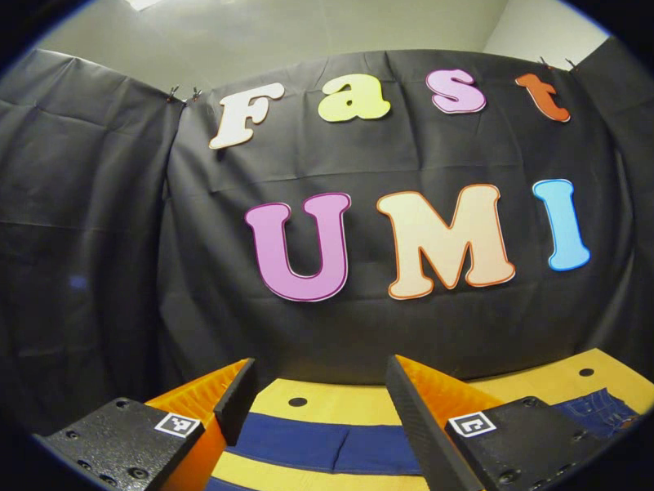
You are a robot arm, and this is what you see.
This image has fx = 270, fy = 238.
Farther one, the point at column 503, row 310 or the point at column 252, row 350?
The point at column 252, row 350 is the more distant one.
What's the as-the-crow-flies distance from the point at column 229, row 247 to the point at column 351, row 352, in inches?
approx 19.4 inches
Can you tell how far the point at column 229, row 247 is from the camera, in inches?
28.7 inches from the camera.
Compute the depth of the point at column 388, row 145 in camera coordinates. Give it in inches.
About 25.3 inches from the camera.
Report the depth value at the point at column 351, row 352. Give it in inches.
The point at column 351, row 352 sits about 26.4 inches away.
Now find how far the point at column 252, row 350 is from the point at column 472, row 99. Give it in inches.
45.2 inches or so.
